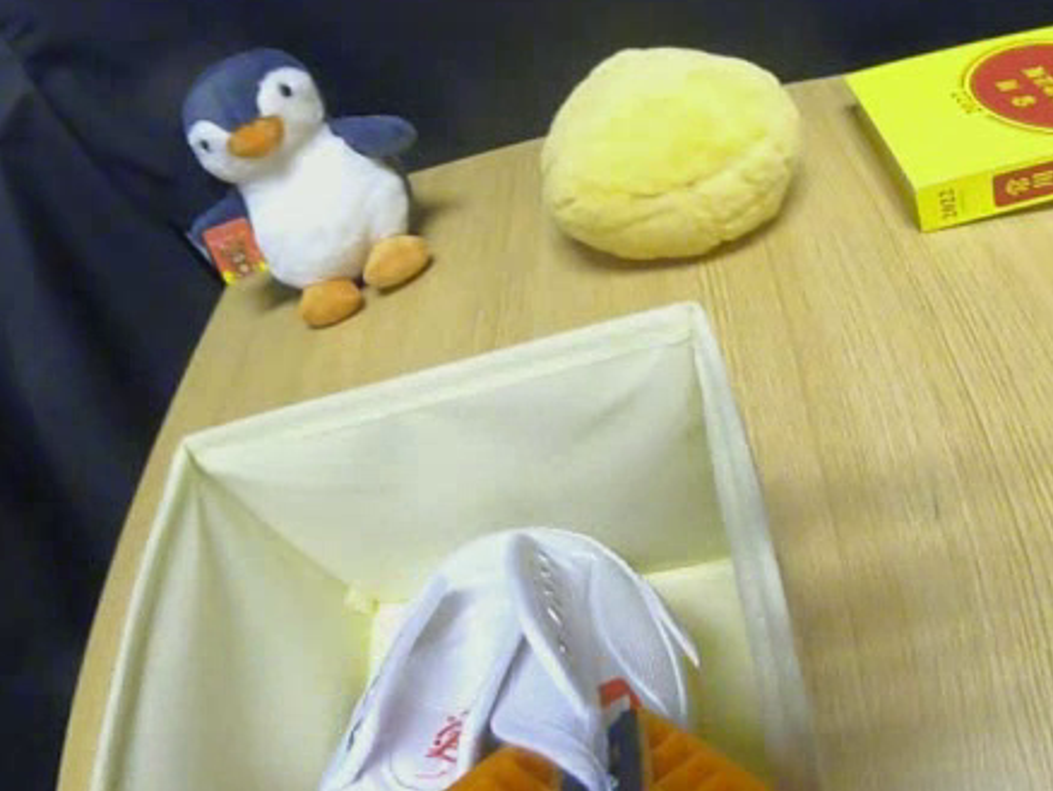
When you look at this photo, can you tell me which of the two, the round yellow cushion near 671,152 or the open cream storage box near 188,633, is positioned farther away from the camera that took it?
The round yellow cushion
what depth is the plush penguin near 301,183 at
19.9 inches
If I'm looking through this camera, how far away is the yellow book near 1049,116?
16.3 inches
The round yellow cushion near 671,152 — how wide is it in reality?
6.0 inches
